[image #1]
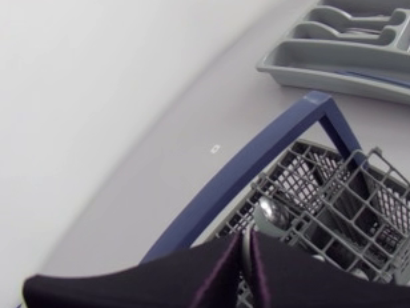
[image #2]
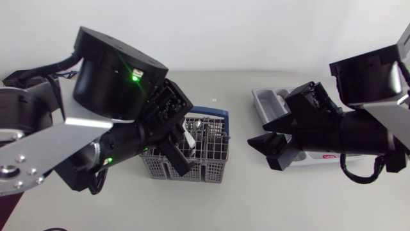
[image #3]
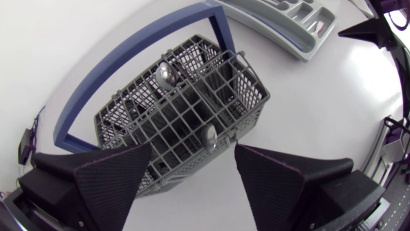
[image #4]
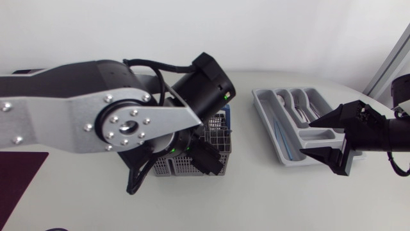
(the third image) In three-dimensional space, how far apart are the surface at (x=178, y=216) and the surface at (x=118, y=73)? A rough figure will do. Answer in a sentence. A straight line from the surface at (x=178, y=216) to the surface at (x=118, y=73) would be 16 inches long.
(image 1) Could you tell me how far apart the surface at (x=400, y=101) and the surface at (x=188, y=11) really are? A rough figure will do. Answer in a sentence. The estimated distance from the surface at (x=188, y=11) to the surface at (x=400, y=101) is 23 inches.
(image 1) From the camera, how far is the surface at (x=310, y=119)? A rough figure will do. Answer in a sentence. The distance between the camera and the surface at (x=310, y=119) comes out to 7 inches.
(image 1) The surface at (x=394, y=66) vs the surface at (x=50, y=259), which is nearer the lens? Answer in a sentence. Comparing the surface at (x=394, y=66) and the surface at (x=50, y=259), the smaller distance from the camera belongs to the surface at (x=394, y=66).
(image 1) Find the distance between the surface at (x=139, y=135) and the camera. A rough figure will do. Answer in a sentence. The depth of the surface at (x=139, y=135) is 30 inches.
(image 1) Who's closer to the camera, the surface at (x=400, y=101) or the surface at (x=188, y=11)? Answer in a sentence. Comparing the surface at (x=400, y=101) with the surface at (x=188, y=11), the nearer to the camera is the surface at (x=400, y=101).
